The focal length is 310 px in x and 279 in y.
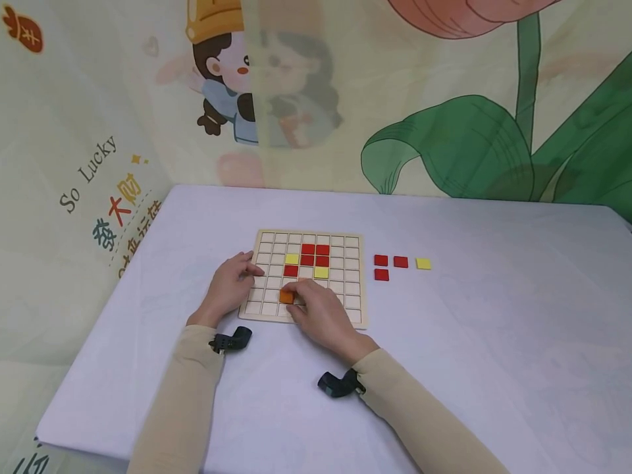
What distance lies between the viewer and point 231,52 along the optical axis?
1.595 feet

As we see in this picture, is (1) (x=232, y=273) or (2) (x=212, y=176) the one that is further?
(2) (x=212, y=176)

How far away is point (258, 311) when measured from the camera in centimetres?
53.9

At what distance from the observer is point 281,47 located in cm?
46.6

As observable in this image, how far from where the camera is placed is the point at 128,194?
63.1 cm

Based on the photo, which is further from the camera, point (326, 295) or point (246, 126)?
point (246, 126)

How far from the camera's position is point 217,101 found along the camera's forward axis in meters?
0.564

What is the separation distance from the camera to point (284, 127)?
1.934 feet

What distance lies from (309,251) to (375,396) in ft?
0.996

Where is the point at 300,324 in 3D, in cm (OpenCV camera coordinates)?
(-2.5, 15.5, 49.5)

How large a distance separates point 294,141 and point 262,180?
151 mm

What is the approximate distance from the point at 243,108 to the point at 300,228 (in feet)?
0.932

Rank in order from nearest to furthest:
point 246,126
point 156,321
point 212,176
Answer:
point 156,321 → point 246,126 → point 212,176

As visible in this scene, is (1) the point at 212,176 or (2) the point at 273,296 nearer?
(2) the point at 273,296

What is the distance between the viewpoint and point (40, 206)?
0.409m

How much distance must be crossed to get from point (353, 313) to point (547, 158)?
49.0 cm

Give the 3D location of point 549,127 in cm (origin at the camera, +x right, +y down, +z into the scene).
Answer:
(40.0, -21.0, 58.4)

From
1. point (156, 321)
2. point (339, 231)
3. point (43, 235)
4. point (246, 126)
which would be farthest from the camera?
point (339, 231)

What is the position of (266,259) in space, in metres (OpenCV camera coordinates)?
(-0.099, 0.051, 0.611)

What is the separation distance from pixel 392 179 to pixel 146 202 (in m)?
0.568

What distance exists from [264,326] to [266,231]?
0.228m

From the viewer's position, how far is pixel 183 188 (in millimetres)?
755

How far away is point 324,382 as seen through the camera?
0.454 metres
